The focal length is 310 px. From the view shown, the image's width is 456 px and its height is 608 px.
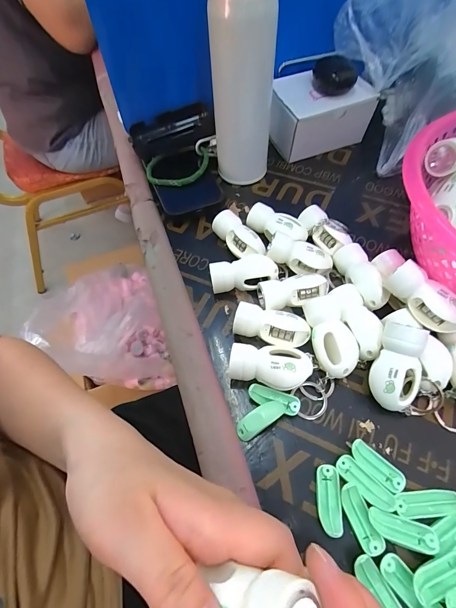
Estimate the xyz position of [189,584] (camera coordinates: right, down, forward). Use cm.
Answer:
(-1.5, 10.7, 11.7)

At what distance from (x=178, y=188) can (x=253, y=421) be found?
0.285 meters

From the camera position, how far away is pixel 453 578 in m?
0.182

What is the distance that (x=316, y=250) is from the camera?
0.969 ft

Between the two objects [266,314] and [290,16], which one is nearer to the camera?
[266,314]

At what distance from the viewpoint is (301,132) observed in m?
0.381

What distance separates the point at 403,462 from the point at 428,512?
0.031m

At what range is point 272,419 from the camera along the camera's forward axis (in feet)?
0.769

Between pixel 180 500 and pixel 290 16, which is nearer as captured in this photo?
pixel 180 500

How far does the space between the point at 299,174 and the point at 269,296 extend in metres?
0.215

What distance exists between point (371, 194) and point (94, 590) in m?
0.471

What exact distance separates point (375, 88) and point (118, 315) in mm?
565

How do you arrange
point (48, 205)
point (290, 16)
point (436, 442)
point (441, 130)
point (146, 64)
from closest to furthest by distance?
1. point (436, 442)
2. point (441, 130)
3. point (146, 64)
4. point (290, 16)
5. point (48, 205)

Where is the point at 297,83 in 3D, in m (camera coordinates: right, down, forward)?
(0.091, -0.290, 0.402)

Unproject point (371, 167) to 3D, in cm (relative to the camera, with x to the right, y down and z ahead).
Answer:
(18.9, -18.0, 40.3)

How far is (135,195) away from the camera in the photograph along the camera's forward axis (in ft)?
1.278

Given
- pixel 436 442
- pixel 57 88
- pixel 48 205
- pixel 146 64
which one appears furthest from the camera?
pixel 48 205

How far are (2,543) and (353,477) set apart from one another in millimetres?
247

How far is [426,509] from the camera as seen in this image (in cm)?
20.6

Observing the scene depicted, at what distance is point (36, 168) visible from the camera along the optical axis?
2.859 ft

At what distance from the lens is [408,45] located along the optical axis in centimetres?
36.7

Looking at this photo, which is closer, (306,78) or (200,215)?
(200,215)

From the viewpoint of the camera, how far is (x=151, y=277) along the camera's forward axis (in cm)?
31.4
